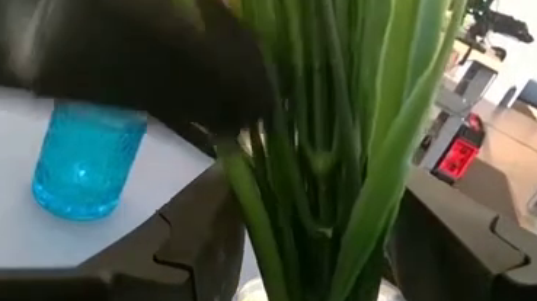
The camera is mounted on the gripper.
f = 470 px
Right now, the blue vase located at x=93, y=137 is 23.5 cm from the gripper tips.
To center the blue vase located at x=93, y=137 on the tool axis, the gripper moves 12.6 cm to the left and 7.8 cm down.
